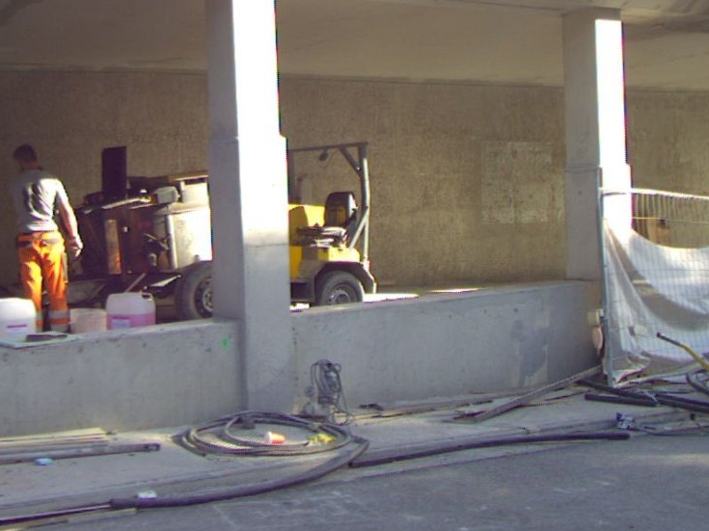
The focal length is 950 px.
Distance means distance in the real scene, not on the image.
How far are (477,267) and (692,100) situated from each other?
244 inches

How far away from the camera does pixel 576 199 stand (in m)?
9.83

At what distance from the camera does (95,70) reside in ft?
37.1

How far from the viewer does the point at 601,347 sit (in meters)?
9.33

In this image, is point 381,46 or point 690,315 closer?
point 690,315

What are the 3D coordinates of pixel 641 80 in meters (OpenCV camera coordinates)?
(5.00, -3.20, 18.15)

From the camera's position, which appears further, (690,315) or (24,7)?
(690,315)

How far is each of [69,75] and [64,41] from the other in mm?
1066

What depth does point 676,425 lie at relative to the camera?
7809 millimetres

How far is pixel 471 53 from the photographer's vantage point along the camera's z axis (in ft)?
43.7

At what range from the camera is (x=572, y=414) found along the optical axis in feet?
25.8

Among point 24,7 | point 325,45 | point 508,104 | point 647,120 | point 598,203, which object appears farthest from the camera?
point 647,120

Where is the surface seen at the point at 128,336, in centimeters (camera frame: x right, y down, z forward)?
(-157, 48, 647)

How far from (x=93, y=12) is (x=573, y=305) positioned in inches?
208

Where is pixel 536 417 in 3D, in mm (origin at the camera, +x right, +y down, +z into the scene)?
(1333, 1105, 7651)

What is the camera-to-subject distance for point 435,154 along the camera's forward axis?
15.0 meters

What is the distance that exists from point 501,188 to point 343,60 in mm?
4086

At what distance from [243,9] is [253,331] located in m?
2.33

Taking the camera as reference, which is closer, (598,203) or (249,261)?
(249,261)

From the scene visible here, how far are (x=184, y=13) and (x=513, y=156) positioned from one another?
811 centimetres

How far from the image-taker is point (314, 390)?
23.9ft

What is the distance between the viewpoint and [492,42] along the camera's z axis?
12.5 meters

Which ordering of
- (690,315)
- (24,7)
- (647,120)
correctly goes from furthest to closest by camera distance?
(647,120) → (690,315) → (24,7)
